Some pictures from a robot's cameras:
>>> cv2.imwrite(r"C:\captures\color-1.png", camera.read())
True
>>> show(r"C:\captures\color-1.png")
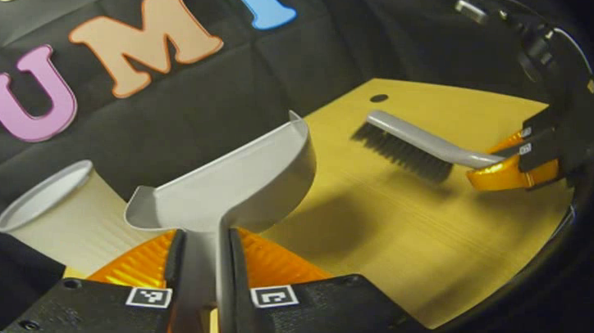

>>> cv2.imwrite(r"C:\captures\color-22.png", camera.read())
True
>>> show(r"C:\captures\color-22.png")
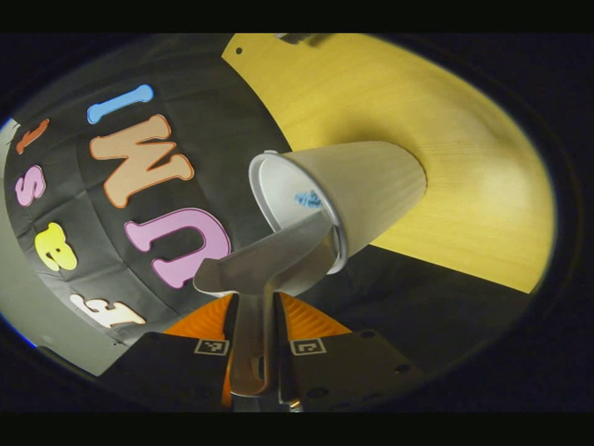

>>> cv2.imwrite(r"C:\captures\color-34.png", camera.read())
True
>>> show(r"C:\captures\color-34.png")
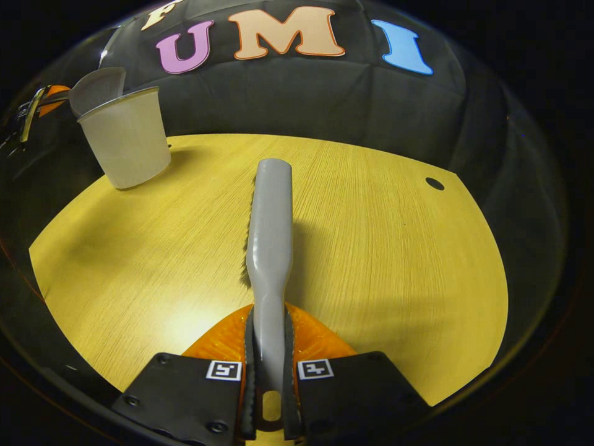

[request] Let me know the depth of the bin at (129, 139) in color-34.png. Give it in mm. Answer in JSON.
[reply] {"value_mm": 247}
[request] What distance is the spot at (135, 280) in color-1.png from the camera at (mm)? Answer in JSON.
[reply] {"value_mm": 75}
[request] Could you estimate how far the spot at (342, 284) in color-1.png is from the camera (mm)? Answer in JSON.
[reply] {"value_mm": 82}
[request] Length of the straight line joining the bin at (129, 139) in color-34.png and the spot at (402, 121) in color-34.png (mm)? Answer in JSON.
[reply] {"value_mm": 646}
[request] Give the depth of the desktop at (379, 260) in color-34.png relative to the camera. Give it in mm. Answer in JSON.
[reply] {"value_mm": 216}
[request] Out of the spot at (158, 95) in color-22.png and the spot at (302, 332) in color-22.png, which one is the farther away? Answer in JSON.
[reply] {"value": "spot at (158, 95) in color-22.png"}
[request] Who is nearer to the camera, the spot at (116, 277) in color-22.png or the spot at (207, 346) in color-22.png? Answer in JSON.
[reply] {"value": "spot at (207, 346) in color-22.png"}
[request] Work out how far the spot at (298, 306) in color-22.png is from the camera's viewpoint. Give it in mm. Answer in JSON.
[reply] {"value_mm": 109}
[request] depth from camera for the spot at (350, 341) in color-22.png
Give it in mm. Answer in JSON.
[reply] {"value_mm": 69}
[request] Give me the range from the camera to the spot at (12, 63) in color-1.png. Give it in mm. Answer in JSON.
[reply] {"value_mm": 272}
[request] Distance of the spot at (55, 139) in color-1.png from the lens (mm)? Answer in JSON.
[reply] {"value_mm": 406}
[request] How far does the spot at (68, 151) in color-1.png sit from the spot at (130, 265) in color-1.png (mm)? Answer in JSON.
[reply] {"value_mm": 586}
